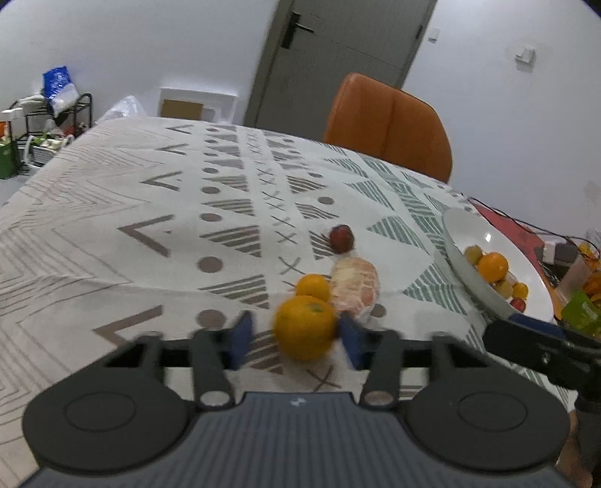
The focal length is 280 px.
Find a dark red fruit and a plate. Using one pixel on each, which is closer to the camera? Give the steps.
Dark red fruit: at (342, 237), depth ≈ 24.3 cm
Plate: at (470, 229), depth ≈ 34.7 cm
Depths: 24.3 < 34.7
Closer to the camera: dark red fruit
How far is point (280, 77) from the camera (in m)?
1.373
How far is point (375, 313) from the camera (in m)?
0.209
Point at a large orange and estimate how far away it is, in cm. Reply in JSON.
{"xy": [304, 327], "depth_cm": 13.7}
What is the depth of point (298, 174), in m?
0.324
